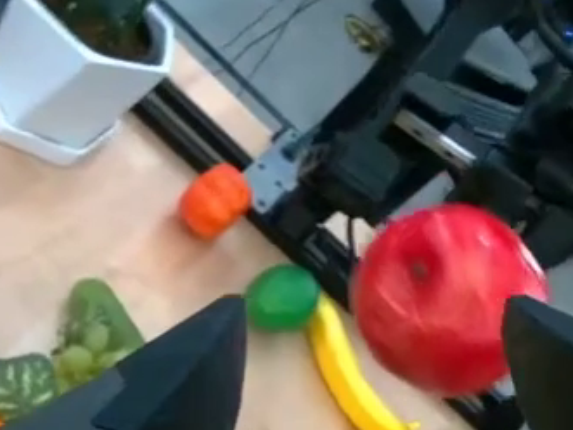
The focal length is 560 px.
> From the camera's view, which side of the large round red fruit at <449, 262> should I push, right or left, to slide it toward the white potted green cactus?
right
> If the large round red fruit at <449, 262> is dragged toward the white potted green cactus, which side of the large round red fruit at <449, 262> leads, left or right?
left
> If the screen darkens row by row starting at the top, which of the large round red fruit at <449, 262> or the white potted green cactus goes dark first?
the white potted green cactus
